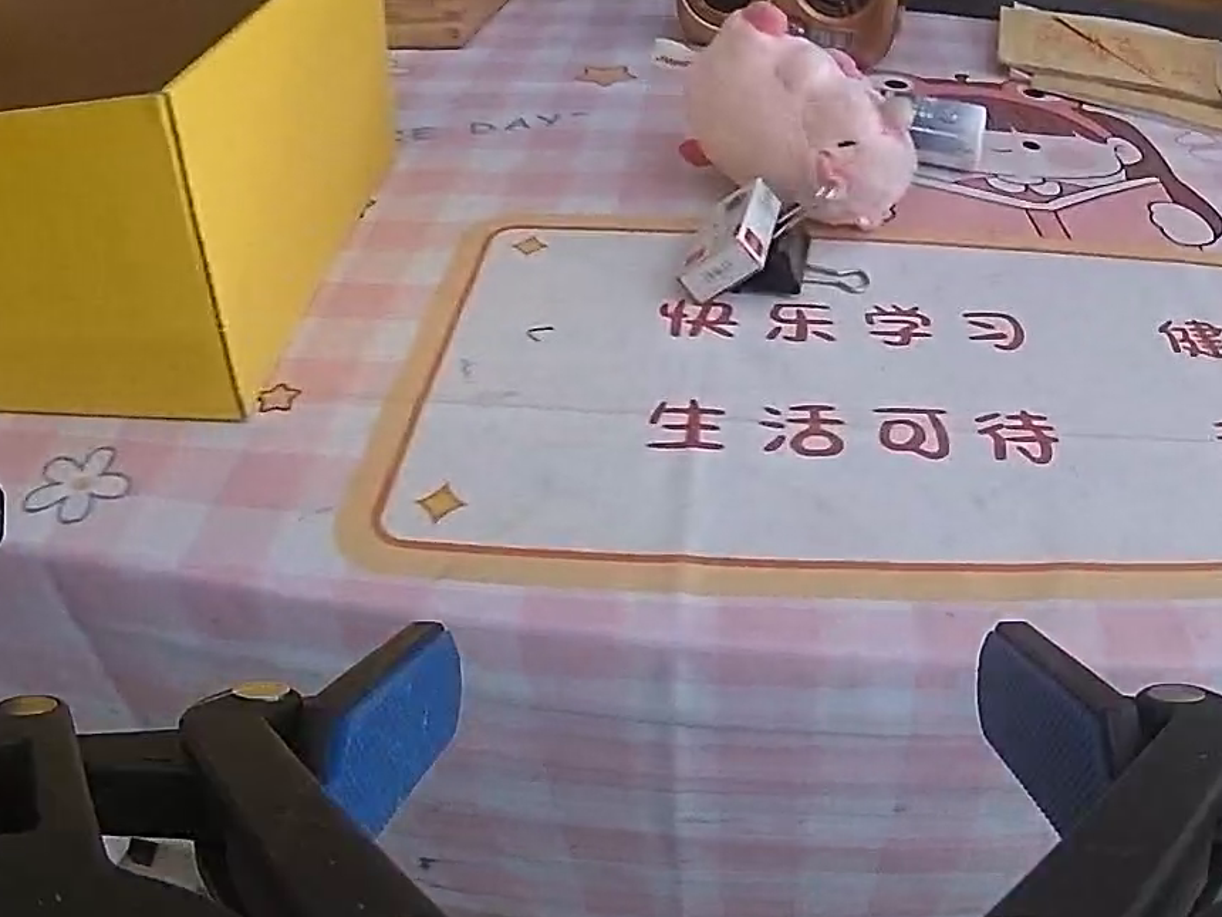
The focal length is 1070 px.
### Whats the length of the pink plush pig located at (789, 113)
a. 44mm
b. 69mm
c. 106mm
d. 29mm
c

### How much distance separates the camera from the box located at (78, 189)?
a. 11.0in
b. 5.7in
a

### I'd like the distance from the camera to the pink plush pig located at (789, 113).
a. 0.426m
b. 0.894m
a

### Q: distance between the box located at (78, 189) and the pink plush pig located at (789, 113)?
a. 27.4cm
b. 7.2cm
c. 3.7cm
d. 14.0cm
a

